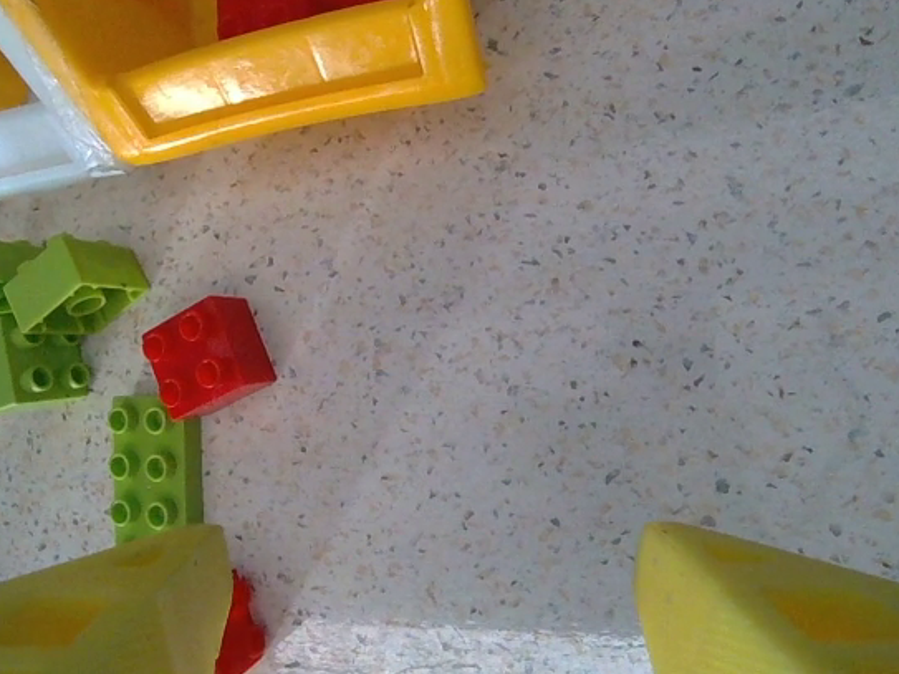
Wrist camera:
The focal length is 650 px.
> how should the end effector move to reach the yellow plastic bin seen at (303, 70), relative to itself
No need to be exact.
Left by 3 cm / up by 5 cm / forward by 12 cm
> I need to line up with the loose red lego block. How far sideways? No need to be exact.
Left by 7 cm
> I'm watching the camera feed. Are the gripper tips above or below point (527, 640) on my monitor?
Above
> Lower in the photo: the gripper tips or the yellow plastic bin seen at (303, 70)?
The gripper tips
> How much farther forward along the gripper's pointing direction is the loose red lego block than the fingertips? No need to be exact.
11 cm
